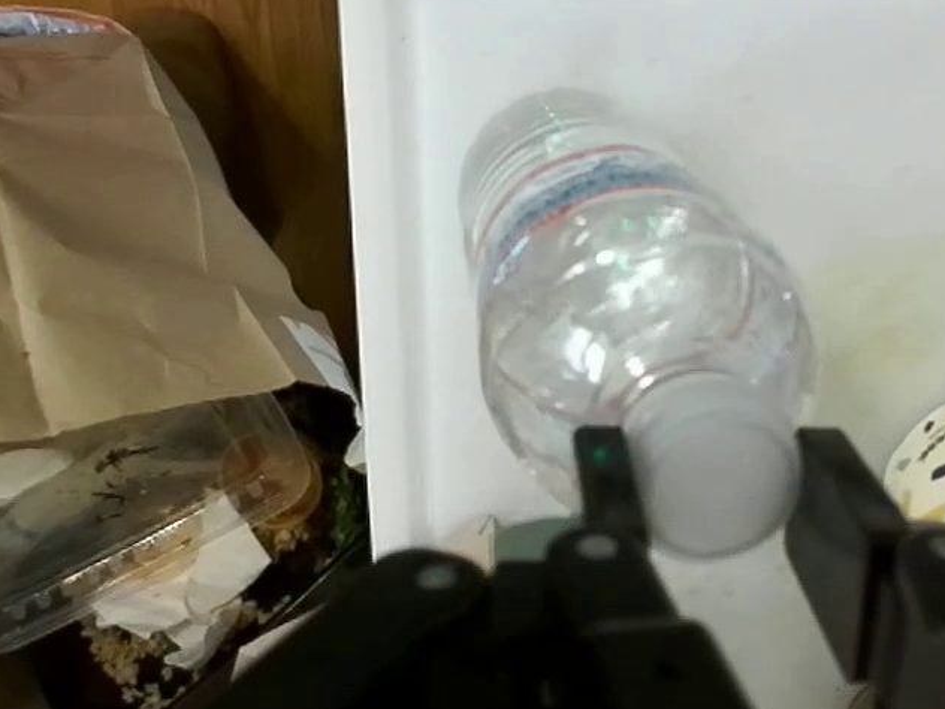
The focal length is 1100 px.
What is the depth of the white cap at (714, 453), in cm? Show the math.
Real span ≈ 2.7 cm
Opposite edges: (695, 374), (738, 551)
Apparent span = √((738 - 695)² + (551 - 374)²) = 182 px
Depth = focal length × real span / apparent span = 1100 × 2.7 / 182 = 16.3 cm
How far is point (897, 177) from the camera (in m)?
0.353
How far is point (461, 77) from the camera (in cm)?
33.0
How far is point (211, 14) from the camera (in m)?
1.247
